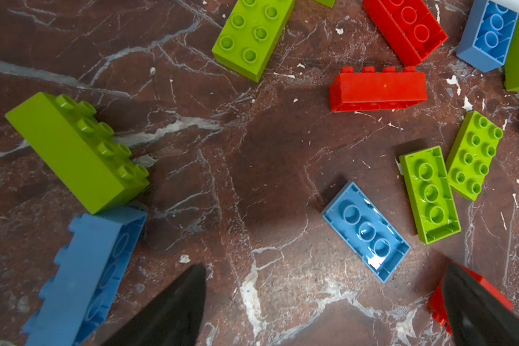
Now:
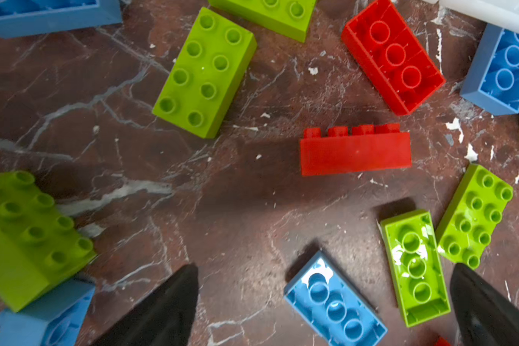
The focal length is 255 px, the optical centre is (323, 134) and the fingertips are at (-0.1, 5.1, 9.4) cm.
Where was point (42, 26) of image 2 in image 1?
out of view
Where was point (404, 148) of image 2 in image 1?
[420, 85]
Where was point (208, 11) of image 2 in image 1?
out of view
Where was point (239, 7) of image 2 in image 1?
out of view
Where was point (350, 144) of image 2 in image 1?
[379, 79]
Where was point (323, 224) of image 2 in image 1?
[350, 160]
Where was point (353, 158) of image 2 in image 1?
[381, 91]
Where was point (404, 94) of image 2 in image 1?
[417, 46]
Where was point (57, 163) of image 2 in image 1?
[115, 99]
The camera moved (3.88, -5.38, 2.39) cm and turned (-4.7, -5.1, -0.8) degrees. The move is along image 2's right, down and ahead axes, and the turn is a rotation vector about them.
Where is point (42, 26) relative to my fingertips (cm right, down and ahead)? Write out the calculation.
Match in image 1: out of view, so can't triangulate
Depth ≈ 14.1 cm
Right of the camera ≈ -15.5 cm
Down from the camera ≈ -5.6 cm
From the fingertips = (right, down, depth) − fingertips = (-15.5, -5.6, 14.1) − (-0.1, 5.1, 9.4) = (-15.4, -10.7, 4.7) cm
Between the fingers? no
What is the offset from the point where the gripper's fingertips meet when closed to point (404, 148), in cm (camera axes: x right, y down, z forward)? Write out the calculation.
Match in image 1: (420, 85)
Lens distortion: small
With the camera's turn undone = (420, 85) rotated by (4.7, 5.1, 0.8) degrees = (450, 62)
Shift in y = 62 − 148 = -86 px
Pixels from centre = 62 − 134 = -72 px
Depth = (focal length × move down − pixels from centre × move ahead) ÷ shift = (255 × (-5.38) − (-72) × 2.39) ÷ (-86) = (-1371.9 − (-172.08)) ÷ (-86) = -1199.82 ÷ (-86) = 14.0 cm
Right of the camera = (x − centre x) × depth ÷ focal length = (404 − 323) × 14.0 ÷ 255 = 4.4 cm
Down from the camera = (y − centre y) × depth ÷ focal length = (148 − 134) × 14.0 ÷ 255 = 0.8 cm
From the fingertips = (right, down, depth) − fingertips = (4.4, 0.8, 14.0) − (-0.1, 5.1, 9.4) = (4.5, -4.3, 4.6) cm
Between the fingers? no
